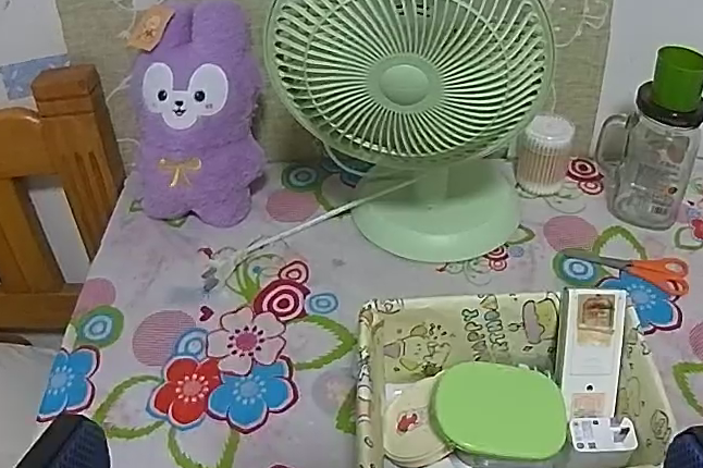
Turn the photo upside down with a half-turn. Is the purple plush rabbit then to the left or right of the green desk fan?
right
Once the image is turned upside down by a half-turn rotation, is the purple plush rabbit on the right or left of the green desk fan?
right
